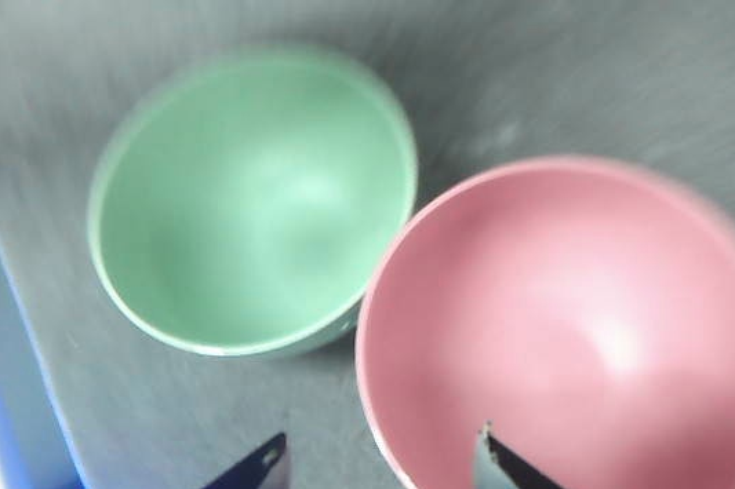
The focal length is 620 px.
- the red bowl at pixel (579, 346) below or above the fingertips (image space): above
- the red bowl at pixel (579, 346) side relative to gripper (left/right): right
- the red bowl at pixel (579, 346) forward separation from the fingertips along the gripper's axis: 0.154 meters
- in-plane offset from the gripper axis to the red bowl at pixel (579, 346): 0.093 meters right and 0.041 meters down
